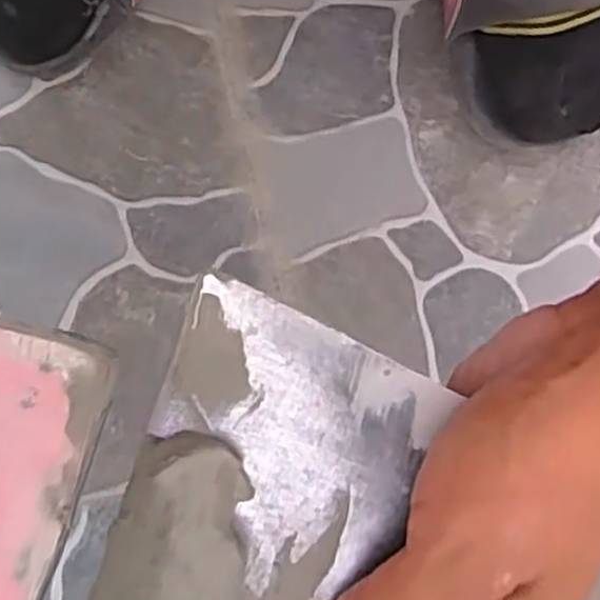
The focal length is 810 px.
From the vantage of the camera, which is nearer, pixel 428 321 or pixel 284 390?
pixel 284 390

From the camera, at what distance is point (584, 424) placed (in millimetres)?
218

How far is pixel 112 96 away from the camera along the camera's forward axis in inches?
18.56

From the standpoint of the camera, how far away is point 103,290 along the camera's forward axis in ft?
1.463

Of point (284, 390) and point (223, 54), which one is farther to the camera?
point (223, 54)

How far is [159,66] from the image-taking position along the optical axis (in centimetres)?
47.7

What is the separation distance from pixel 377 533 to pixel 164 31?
0.345 m

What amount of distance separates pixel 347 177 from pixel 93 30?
176 mm

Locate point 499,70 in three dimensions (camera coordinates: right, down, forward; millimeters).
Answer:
(110, -129, 439)

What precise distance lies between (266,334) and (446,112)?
0.261 metres

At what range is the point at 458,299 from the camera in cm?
44.6

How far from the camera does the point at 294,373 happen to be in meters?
0.251

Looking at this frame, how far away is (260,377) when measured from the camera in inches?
9.94

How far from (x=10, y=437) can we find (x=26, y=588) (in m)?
0.040

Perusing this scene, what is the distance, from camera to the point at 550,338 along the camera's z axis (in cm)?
24.4

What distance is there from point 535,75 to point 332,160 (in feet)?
0.396

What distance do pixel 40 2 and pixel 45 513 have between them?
32.4cm

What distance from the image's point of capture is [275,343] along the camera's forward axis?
0.251 m

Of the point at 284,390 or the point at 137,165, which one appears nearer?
the point at 284,390

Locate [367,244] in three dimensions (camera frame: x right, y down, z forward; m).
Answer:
(0.037, -0.033, 0.453)

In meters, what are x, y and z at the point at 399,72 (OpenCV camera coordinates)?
(0.059, -0.138, 0.473)
